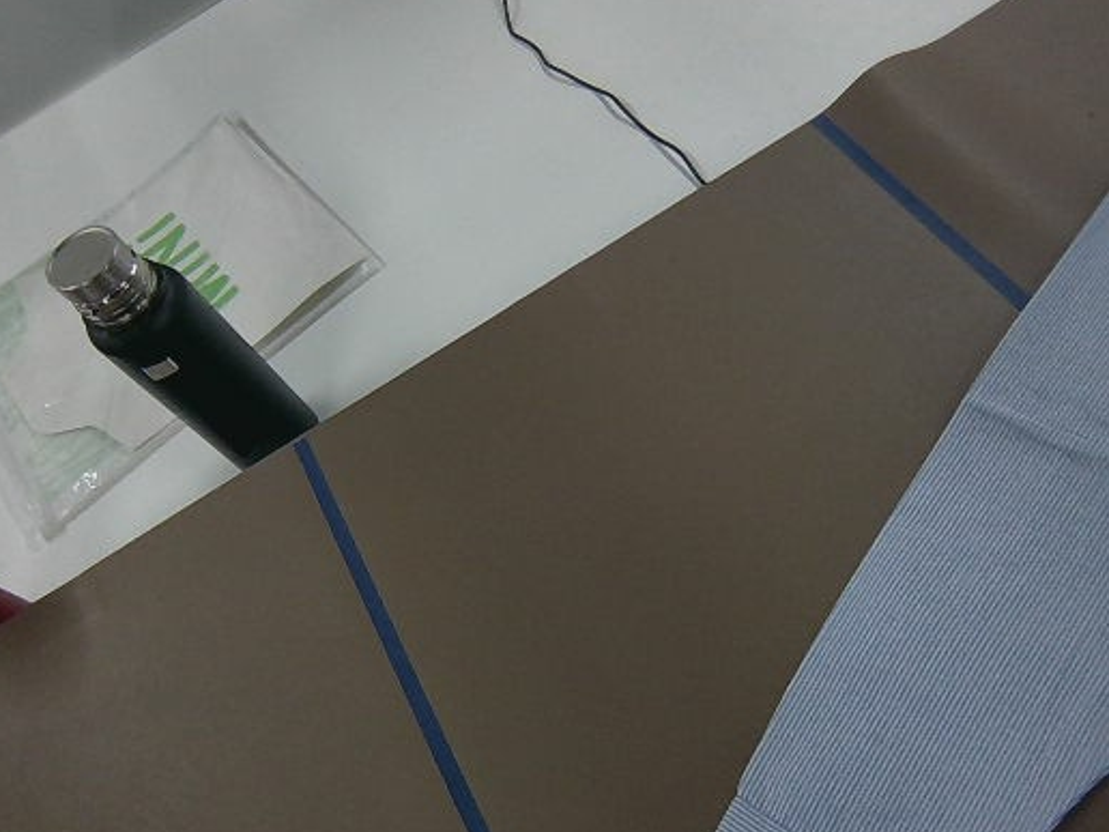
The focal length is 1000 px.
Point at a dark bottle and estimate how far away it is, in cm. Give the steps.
Location: (153, 325)
Opposite edges: (138, 383), (214, 307)
Size in the image = sqrt((214 - 138)**2 + (383 - 307)**2) = 107 px
Physical size ~ 7.1 cm
Depth = focal length * physical size / size in the image = 1000 * 7.1 / 107 = 66.4 cm
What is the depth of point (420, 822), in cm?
51.4
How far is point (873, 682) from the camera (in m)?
0.487
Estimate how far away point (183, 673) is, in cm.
59.0
